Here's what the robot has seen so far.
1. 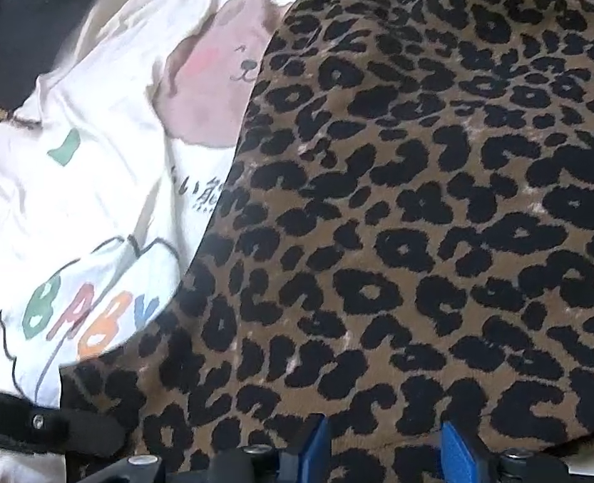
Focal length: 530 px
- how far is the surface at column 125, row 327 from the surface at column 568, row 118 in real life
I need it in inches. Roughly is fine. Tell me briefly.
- My estimate is 10 in.
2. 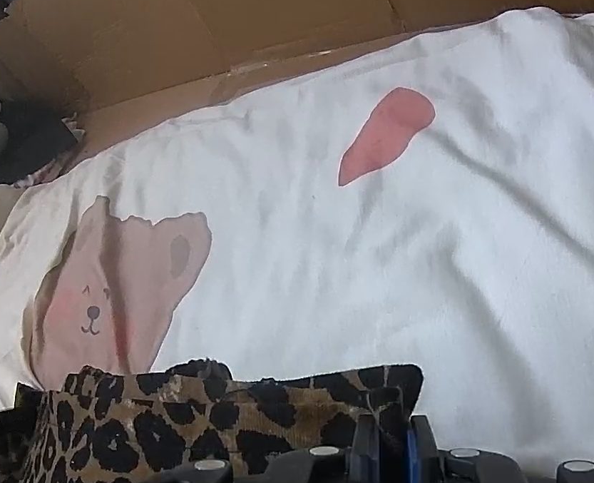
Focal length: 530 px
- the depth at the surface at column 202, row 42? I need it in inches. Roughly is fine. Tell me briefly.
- Around 21 in.
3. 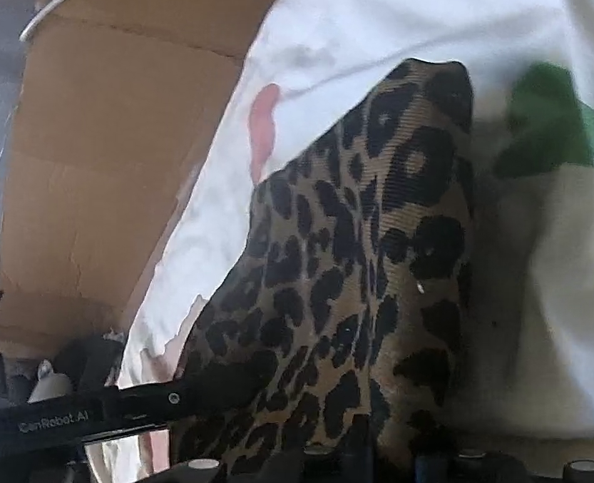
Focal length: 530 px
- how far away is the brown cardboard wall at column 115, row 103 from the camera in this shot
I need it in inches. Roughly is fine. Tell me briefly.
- It's roughly 20 in from the lens.
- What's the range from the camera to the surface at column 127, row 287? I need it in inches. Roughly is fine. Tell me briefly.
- 31 in, roughly.
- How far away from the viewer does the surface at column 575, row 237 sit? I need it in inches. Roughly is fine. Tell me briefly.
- I'd estimate 5 in.
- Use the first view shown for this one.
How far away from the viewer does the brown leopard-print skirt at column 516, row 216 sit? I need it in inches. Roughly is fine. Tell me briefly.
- Roughly 8 in from the viewpoint.
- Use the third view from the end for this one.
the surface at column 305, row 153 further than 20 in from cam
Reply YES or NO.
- NO.
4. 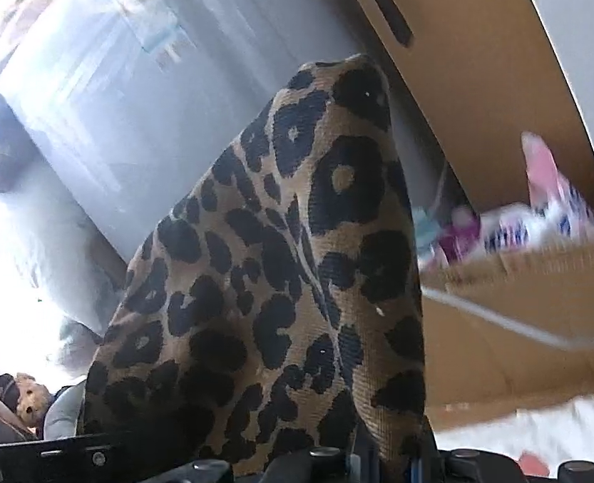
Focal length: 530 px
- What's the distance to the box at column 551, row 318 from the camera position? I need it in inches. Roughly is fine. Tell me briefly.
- That's 20 in.
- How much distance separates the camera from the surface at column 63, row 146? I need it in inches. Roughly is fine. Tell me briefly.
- The surface at column 63, row 146 sits about 31 in away.
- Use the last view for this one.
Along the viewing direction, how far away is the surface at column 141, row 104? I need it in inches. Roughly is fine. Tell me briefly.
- 27 in.
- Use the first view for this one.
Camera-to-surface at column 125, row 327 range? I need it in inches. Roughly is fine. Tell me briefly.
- I'd say 12 in.
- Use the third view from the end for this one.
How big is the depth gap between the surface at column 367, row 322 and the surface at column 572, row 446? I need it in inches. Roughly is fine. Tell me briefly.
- Roughly 3 in.
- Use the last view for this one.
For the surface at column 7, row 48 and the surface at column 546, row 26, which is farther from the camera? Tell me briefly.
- It would be the surface at column 7, row 48.
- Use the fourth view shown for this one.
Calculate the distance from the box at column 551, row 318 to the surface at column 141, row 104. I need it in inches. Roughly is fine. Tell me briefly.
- 23 in or so.
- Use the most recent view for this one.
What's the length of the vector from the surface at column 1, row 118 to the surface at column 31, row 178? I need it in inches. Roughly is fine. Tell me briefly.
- It's about 5 in.
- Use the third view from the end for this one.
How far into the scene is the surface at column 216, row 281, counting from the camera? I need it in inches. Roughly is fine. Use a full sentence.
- The camera is 13 in from the surface at column 216, row 281.
